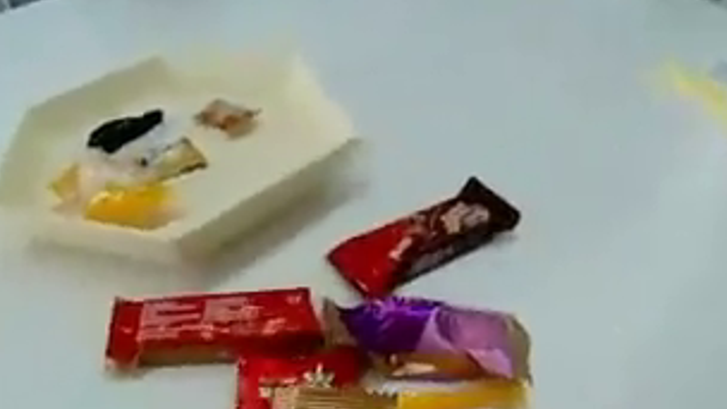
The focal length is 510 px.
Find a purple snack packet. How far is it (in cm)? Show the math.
Pixel: (422, 336)
Edges: (424, 377), (427, 298)
Apparent size = sqrt((427 - 424)^2 + (377 - 298)^2) = 79 px
Physical size ≈ 2.9 cm
Depth = focal length * physical size / apparent size = 510 * 2.9 / 79 = 18.7 cm
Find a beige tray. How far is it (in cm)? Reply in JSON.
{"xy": [214, 221], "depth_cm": 20.9}
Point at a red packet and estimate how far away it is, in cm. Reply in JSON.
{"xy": [182, 328], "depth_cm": 19.0}
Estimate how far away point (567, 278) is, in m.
0.225
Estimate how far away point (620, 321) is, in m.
0.203
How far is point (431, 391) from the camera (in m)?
0.174
